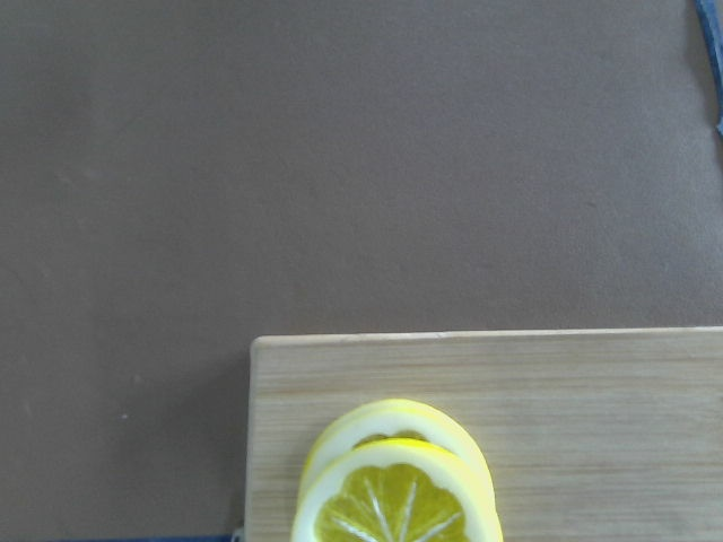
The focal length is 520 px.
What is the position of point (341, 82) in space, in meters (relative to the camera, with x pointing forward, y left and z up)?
(0.217, 0.009, 0.077)

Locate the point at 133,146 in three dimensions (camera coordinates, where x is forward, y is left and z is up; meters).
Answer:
(0.217, 0.095, 0.051)

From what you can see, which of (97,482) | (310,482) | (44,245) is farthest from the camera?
(44,245)

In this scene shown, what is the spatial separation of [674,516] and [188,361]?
0.171 m

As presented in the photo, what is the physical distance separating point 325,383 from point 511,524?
2.86 inches

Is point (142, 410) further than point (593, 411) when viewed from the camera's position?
Yes

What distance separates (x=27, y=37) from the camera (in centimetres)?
23.1

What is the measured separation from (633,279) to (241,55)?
181 mm

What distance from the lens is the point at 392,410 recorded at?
0.163 meters

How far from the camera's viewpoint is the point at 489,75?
0.213m

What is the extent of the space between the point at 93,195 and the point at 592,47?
0.213m

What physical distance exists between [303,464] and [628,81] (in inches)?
7.53

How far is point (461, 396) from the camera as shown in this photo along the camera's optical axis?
17.1 cm

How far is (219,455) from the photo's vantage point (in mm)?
189

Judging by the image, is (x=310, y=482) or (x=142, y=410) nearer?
(x=310, y=482)

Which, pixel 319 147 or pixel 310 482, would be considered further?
pixel 319 147

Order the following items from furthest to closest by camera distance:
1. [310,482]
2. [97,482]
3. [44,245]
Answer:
[44,245] > [97,482] > [310,482]

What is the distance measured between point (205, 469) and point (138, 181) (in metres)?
0.116

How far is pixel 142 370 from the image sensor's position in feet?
0.647

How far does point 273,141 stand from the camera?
213 millimetres

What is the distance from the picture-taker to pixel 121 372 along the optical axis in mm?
198

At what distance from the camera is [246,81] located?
0.720 ft

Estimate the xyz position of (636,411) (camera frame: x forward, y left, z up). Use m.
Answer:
(0.167, -0.088, -0.046)
